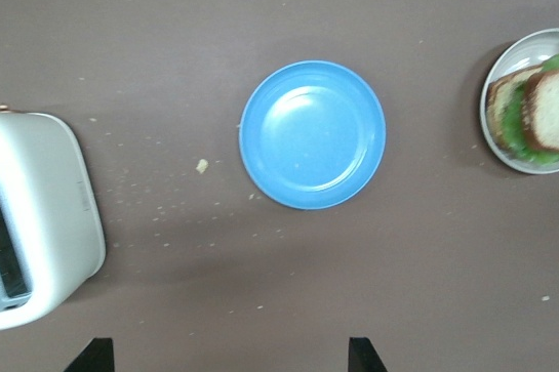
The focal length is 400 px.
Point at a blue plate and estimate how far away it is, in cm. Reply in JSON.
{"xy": [312, 134], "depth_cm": 54.8}
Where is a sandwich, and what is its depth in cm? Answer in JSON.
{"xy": [533, 101], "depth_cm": 49.8}
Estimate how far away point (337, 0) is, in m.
0.531
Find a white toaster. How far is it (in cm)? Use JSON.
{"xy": [15, 237], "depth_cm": 38.9}
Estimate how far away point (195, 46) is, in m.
0.527
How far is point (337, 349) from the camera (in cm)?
61.2
